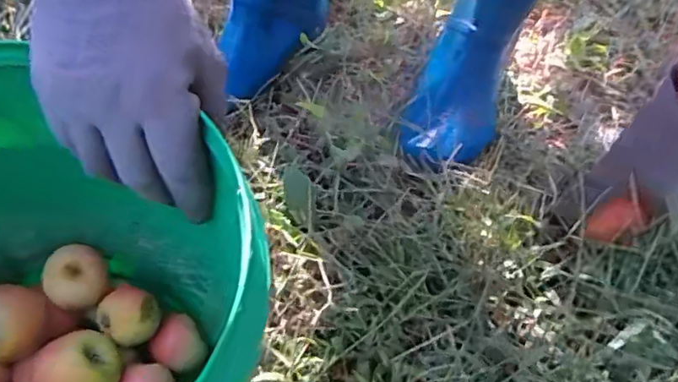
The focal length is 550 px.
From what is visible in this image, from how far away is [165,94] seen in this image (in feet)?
0.85

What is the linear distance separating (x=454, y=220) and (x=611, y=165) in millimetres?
135

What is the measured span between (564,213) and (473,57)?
0.18 meters

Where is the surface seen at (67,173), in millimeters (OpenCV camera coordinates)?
(-187, -12, 360)

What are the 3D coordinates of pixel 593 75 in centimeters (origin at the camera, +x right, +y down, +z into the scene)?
(28.9, -12.9, 69.6)

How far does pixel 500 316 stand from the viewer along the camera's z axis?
487 mm

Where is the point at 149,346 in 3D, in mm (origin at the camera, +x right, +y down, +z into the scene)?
(-150, 123, 411)

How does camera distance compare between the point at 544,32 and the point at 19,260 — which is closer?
the point at 19,260

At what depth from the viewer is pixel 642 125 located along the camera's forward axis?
476 millimetres

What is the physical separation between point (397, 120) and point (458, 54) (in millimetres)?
89

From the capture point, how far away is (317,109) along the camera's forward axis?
1.916 ft

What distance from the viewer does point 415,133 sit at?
0.60 m

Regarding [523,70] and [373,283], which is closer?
[373,283]

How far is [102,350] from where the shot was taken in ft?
1.22

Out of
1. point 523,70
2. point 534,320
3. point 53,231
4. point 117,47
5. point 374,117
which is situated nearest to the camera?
point 117,47

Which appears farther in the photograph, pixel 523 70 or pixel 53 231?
pixel 523 70

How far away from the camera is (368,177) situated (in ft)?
1.87

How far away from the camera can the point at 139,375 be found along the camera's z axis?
38.4 centimetres

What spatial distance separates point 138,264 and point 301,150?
0.22 metres

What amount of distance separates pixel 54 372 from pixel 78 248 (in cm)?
9.6

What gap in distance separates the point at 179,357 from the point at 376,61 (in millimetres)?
415

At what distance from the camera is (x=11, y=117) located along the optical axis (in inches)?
12.60

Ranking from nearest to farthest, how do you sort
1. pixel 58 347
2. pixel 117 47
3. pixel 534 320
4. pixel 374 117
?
1. pixel 117 47
2. pixel 58 347
3. pixel 534 320
4. pixel 374 117
